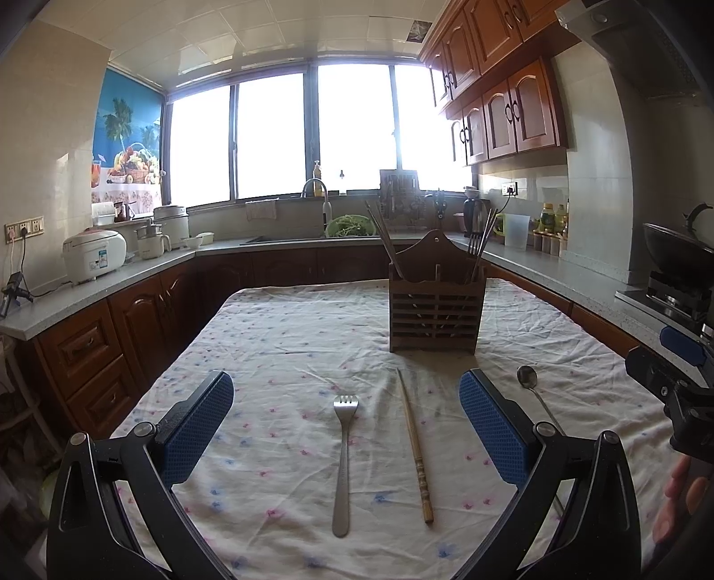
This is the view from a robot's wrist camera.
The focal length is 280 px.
> Which is at a greater distance from the camera, the point at column 350, row 297 or the point at column 338, row 495?
The point at column 350, row 297, it's more distant.
> Of the two, the point at column 245, row 471 and the point at column 192, row 108, which is closest to the camera?
The closer one is the point at column 245, row 471.
> How long would a straight line from the point at column 338, row 495 to the point at column 358, row 348 be? A rough figure will do.
It's about 0.27 m.
> Are the camera and the point at column 386, row 472 separated by more than 0.27 m? True or false?
False
